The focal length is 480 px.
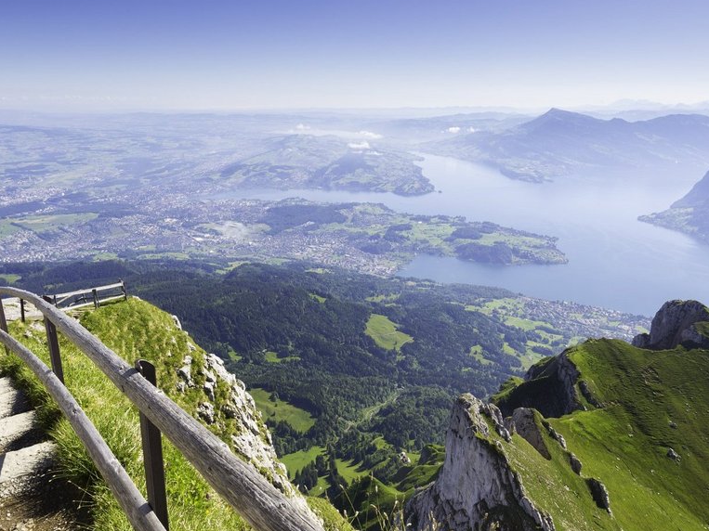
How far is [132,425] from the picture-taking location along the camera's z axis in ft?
19.4

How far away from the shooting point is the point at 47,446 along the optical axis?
6.14 m

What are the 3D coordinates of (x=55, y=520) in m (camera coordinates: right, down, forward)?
(-3.33, 2.85, 4.92)

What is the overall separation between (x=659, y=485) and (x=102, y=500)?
97689 millimetres

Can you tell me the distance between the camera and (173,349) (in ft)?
95.7

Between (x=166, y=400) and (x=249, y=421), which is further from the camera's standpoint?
(x=249, y=421)

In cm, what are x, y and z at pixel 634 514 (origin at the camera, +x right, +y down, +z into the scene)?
(3854, 3504, 6677)

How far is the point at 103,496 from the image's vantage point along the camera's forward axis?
192 inches

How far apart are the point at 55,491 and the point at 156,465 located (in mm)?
2494

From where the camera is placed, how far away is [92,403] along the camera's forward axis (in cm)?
695

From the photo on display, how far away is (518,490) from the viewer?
176ft

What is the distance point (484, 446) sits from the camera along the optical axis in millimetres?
57409

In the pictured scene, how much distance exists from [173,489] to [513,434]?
68878 mm

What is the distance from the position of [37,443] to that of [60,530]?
92.0 inches

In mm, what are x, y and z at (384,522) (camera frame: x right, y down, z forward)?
(273, 2507, 4489)

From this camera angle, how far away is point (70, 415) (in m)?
5.25

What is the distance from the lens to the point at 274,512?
2.72 m

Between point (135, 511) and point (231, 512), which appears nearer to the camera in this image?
point (135, 511)

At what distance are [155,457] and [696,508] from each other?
103m

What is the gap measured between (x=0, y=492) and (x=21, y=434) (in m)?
1.75

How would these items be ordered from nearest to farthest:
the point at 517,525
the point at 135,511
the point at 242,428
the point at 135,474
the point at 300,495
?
the point at 135,511
the point at 135,474
the point at 300,495
the point at 242,428
the point at 517,525

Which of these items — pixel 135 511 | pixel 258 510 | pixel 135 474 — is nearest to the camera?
pixel 258 510

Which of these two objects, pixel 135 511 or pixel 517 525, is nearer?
pixel 135 511
